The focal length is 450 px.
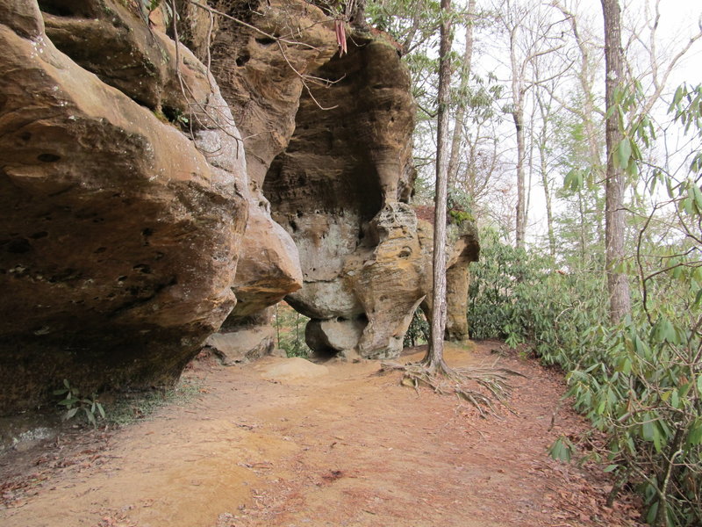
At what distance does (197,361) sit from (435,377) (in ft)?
14.4

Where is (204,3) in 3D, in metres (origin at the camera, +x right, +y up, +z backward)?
(-1.81, 3.22, -5.62)

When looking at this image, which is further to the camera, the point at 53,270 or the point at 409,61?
the point at 409,61

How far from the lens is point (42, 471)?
3.69 meters

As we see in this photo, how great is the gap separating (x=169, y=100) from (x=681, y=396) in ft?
16.1

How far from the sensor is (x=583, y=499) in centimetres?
452

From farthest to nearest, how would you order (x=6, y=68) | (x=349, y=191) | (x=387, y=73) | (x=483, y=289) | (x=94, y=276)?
(x=483, y=289)
(x=349, y=191)
(x=387, y=73)
(x=94, y=276)
(x=6, y=68)

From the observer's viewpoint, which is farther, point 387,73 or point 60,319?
point 387,73

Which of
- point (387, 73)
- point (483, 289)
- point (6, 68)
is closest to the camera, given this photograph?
point (6, 68)

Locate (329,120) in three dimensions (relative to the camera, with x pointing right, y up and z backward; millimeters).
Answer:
(-494, 3278, -10445)

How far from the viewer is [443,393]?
784cm

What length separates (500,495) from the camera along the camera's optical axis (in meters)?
4.32

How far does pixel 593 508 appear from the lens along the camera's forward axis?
4.31 m

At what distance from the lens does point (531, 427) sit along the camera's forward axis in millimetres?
7078

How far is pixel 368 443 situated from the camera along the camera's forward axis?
5465mm

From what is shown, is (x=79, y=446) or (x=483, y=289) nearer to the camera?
(x=79, y=446)

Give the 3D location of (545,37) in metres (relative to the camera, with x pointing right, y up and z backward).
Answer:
(7.23, 8.40, -16.89)

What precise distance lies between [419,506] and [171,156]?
11.5 ft

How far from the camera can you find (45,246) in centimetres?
348

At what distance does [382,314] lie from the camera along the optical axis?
10344 mm

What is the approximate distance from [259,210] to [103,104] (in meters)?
4.49

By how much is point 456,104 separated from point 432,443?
8.02 m

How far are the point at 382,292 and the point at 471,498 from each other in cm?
623
